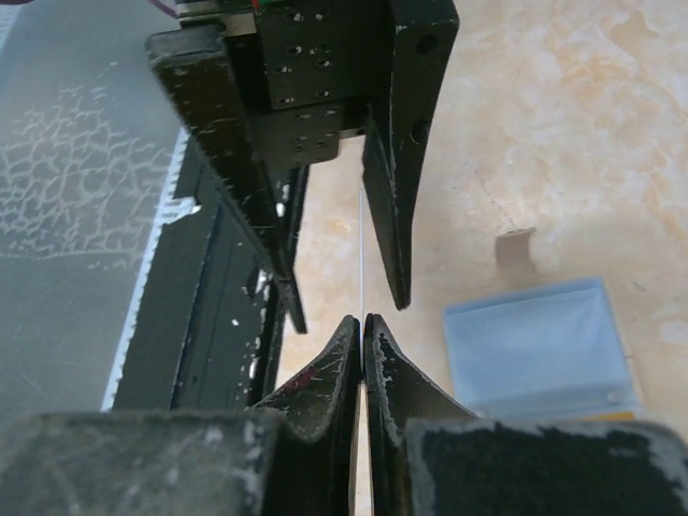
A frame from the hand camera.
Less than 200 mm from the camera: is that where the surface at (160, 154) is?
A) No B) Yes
A) No
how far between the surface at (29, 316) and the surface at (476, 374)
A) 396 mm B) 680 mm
A) 396 mm
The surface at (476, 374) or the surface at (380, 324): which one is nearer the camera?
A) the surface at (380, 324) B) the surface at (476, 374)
A) the surface at (380, 324)
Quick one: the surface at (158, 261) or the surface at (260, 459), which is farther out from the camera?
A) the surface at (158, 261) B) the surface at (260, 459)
A) the surface at (158, 261)
